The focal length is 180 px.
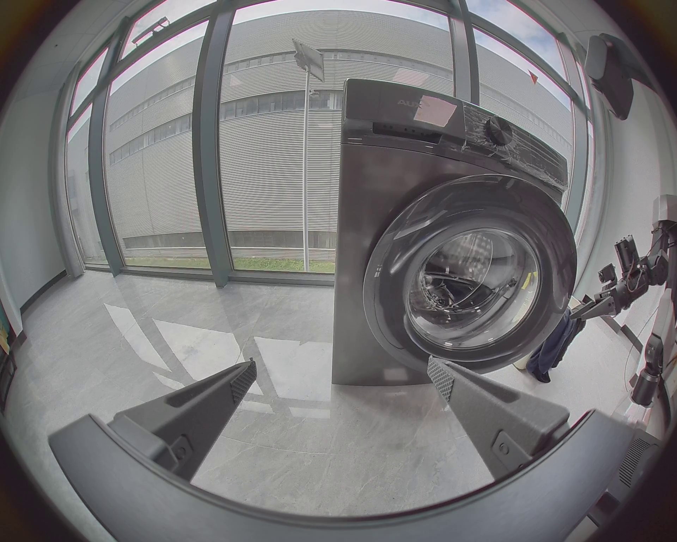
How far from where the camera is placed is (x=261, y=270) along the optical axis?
125.0 centimetres

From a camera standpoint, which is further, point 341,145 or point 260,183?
point 260,183

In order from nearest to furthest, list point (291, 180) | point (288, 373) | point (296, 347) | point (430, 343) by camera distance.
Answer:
1. point (430, 343)
2. point (288, 373)
3. point (296, 347)
4. point (291, 180)

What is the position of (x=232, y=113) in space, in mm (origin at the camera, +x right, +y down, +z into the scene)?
(-619, -919, 775)

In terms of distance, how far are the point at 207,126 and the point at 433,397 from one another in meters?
1.69

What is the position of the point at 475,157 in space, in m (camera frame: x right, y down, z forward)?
(0.251, -0.207, 0.254)

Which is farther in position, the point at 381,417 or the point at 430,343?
the point at 381,417

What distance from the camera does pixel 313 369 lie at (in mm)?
663

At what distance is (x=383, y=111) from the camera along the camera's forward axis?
0.764 feet

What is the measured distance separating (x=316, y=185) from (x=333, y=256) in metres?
0.45

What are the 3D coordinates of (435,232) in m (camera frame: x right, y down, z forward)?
(0.180, -0.070, 0.310)

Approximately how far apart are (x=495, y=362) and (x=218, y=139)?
5.358 ft

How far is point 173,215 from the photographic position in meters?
1.03

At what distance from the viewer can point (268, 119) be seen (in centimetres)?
80.3

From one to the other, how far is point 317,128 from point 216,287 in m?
1.18

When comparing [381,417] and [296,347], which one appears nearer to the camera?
[381,417]

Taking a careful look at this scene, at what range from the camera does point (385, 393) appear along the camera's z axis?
57.5 centimetres

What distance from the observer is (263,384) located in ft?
1.92

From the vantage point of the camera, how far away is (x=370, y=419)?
0.49 m

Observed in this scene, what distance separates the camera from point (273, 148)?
2.895ft

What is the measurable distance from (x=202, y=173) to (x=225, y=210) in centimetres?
28.2

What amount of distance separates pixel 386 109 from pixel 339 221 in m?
0.21

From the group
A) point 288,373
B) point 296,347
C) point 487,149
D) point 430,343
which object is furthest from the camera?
point 296,347
